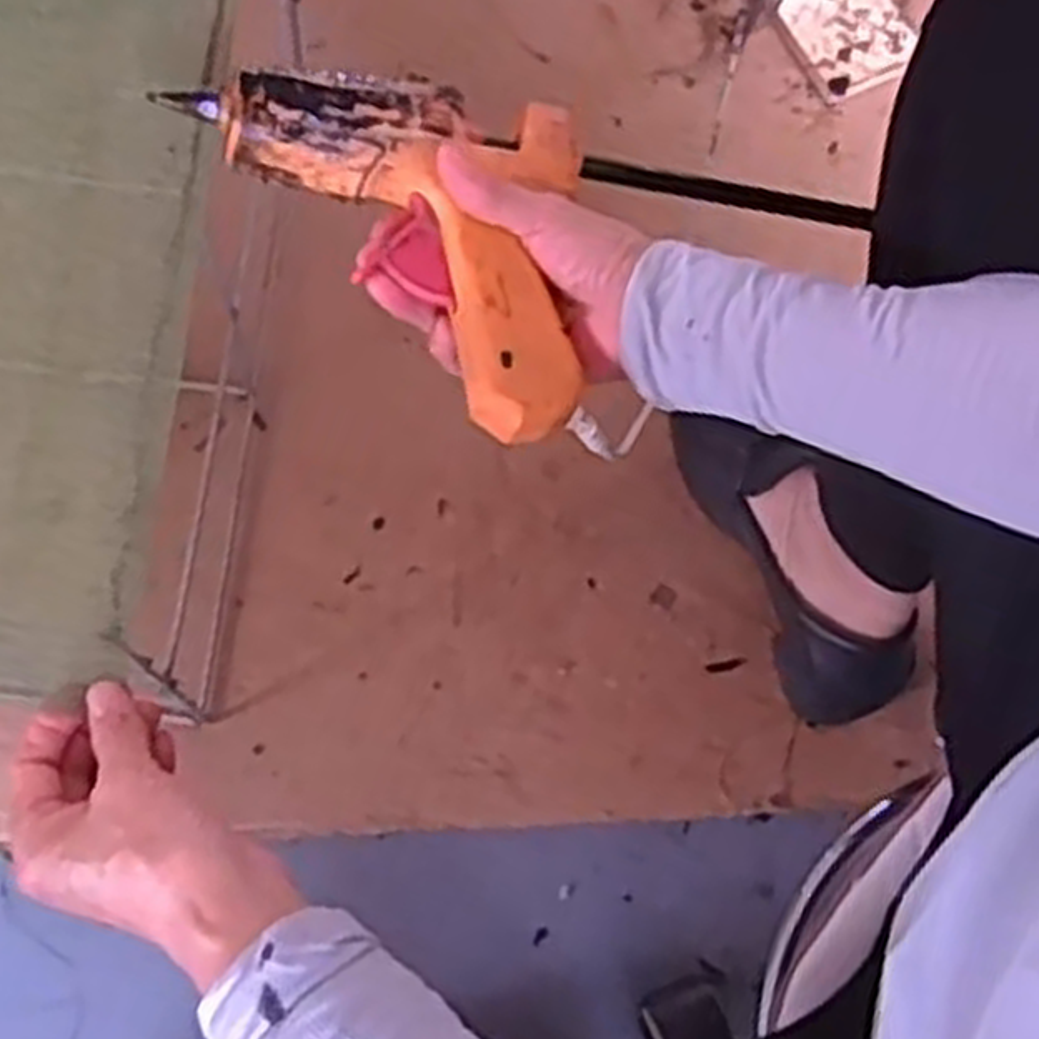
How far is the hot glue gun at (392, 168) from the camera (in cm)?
56.2
